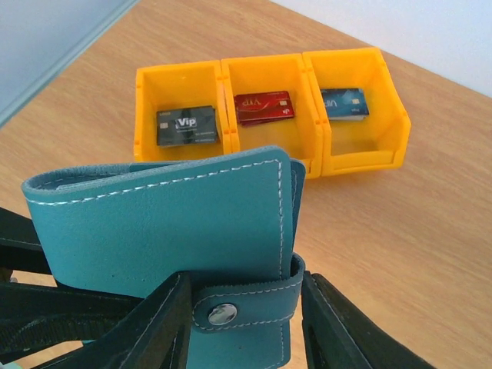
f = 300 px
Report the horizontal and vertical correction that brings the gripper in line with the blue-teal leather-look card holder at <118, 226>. Left 3 centimetres and up 3 centimetres
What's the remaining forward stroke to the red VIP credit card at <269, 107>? 41 centimetres
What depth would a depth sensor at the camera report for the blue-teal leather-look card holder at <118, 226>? 8 centimetres
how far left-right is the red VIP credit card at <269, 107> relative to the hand Right 4 centimetres
